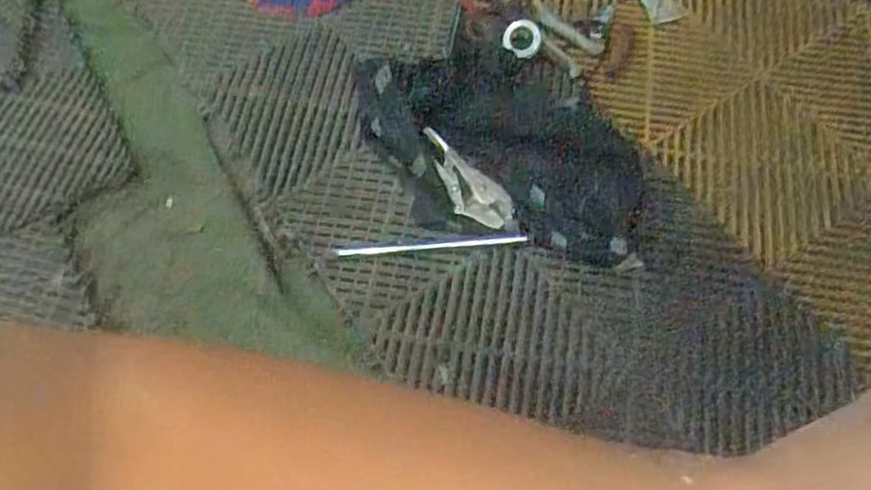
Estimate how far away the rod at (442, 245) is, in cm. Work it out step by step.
Edge pixels: (333, 252), (529, 238)
Real size ≈ 21.9 cm
Size in pixels = √((529 − 333)² + (252 − 238)²) = 196 px
Focal length ≈ 690 px
Depth = focal length × real size / size in pixels = 690 × 21.9 / 196 = 77.1 cm
